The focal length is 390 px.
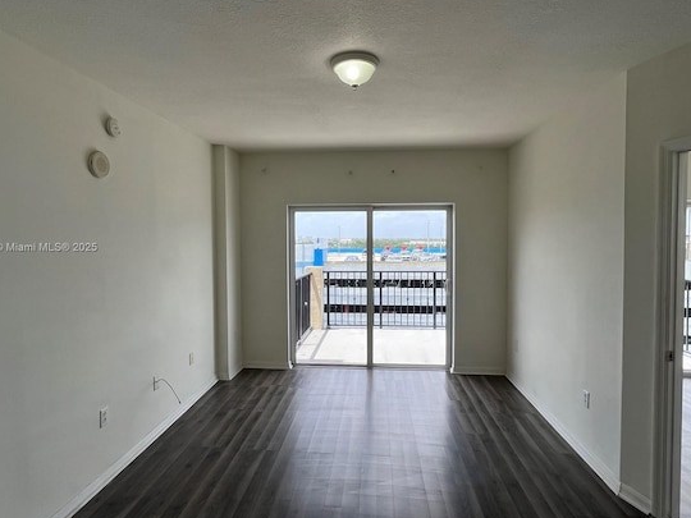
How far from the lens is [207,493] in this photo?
2.40 m

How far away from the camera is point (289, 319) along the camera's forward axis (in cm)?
465

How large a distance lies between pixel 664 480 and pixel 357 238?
3.29 m

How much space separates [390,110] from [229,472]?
2.76 m

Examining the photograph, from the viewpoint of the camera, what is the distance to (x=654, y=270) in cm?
214

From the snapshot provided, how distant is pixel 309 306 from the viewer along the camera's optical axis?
5095mm

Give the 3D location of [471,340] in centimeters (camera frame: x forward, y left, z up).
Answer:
(447, -142, -92)

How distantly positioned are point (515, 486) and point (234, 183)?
12.4 ft

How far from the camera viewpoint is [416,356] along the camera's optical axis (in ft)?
15.8

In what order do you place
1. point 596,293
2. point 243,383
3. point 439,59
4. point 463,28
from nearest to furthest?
point 463,28, point 439,59, point 596,293, point 243,383

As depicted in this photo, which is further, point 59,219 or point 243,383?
point 243,383

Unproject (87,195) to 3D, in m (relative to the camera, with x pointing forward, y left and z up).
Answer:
(2.33, 1.54, 0.39)

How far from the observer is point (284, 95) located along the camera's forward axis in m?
2.59

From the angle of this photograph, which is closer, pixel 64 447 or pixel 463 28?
pixel 463 28

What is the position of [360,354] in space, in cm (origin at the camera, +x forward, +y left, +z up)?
(486, -18, -117)

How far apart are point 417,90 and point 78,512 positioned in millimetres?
3214

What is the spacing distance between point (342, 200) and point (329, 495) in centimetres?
297

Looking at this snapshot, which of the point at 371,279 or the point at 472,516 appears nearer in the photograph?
the point at 472,516

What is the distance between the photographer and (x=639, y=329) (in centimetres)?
224

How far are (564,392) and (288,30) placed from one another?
311 cm

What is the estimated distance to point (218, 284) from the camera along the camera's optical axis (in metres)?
4.22

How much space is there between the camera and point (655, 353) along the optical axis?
216 centimetres

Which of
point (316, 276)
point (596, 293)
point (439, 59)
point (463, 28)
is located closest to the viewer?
point (463, 28)
